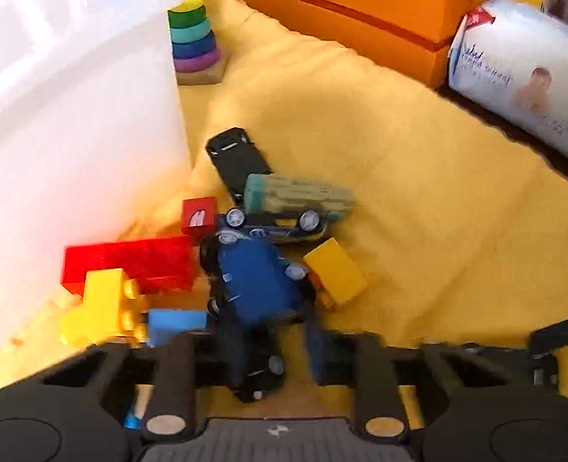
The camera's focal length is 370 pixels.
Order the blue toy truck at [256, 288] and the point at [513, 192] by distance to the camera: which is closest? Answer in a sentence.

The blue toy truck at [256, 288] is nearer the lens.

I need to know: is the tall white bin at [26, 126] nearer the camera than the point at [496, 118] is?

Yes.

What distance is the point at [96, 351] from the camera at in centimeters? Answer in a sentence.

The camera is 8 centimetres from the point at [96, 351].

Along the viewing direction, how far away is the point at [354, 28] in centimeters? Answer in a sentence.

I'd say 30 centimetres.

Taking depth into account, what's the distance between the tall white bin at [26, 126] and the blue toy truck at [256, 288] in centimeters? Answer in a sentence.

The distance is about 11 centimetres.

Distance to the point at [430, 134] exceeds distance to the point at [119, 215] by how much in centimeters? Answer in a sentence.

The point at [430, 134] is farther by 5 centimetres.

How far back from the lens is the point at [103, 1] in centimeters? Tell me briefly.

Somewhere near 18 centimetres.

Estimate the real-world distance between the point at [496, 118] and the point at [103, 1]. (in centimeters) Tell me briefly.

roughly 32 centimetres

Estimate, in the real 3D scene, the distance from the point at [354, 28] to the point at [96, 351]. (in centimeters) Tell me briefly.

Around 33 centimetres, point to point.

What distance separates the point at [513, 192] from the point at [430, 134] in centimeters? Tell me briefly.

Close to 7 centimetres.

